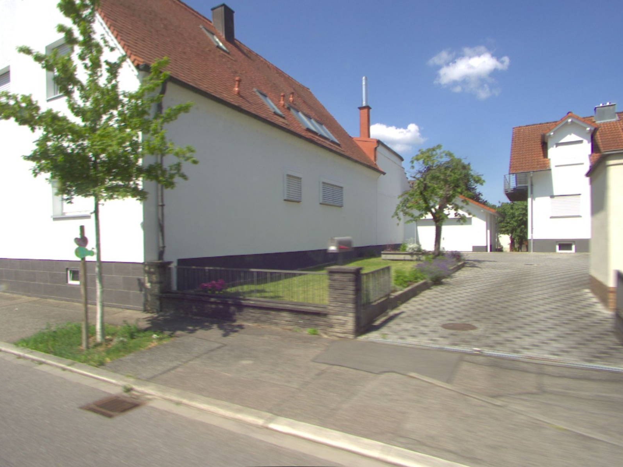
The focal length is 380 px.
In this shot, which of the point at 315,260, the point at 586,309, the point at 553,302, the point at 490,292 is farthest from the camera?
the point at 315,260

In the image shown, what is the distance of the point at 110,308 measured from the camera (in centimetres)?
793

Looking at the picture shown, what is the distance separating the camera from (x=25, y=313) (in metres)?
7.56

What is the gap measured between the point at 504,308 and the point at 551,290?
3.08 meters

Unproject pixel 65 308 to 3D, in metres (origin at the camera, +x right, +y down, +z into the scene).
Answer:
(-5.40, 1.58, 8.08)

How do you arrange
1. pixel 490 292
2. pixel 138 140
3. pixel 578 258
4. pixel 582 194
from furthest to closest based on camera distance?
pixel 582 194 → pixel 578 258 → pixel 490 292 → pixel 138 140

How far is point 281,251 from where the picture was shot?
12081 mm

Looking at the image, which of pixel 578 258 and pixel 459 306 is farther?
pixel 578 258

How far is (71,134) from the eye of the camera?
5533 mm

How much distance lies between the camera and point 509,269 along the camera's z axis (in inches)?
556

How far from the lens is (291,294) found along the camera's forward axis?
8.05 meters

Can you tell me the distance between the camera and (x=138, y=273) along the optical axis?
7.67 meters

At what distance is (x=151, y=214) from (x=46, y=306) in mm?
3465

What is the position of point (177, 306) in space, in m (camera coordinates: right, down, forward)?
(-2.60, 1.36, 7.23)

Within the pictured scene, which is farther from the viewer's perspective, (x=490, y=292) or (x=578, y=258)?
(x=578, y=258)

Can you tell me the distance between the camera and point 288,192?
12.3m

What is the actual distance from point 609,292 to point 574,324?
1.50m

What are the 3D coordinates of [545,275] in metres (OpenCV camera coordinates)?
(7.30, 1.26, 12.38)

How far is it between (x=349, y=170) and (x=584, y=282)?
9338 mm

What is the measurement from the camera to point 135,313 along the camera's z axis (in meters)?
7.43

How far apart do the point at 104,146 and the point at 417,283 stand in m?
7.56

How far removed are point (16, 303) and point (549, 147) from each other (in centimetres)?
2580
